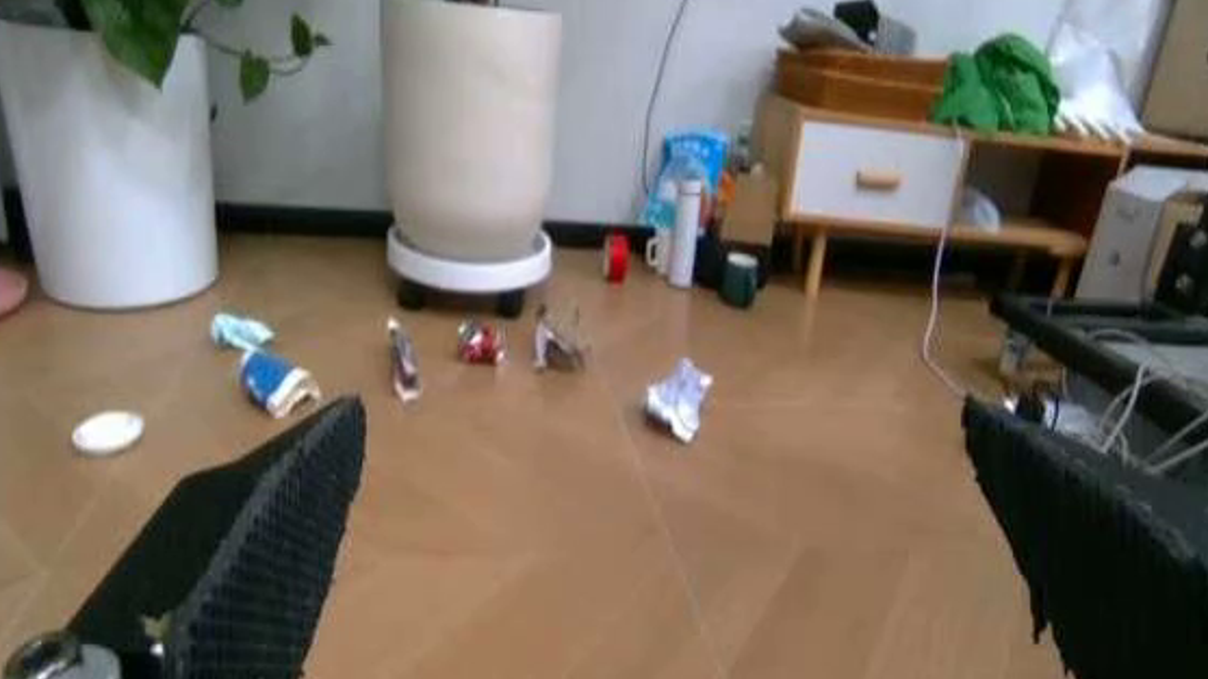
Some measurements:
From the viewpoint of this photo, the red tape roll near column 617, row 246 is 188 centimeters away.
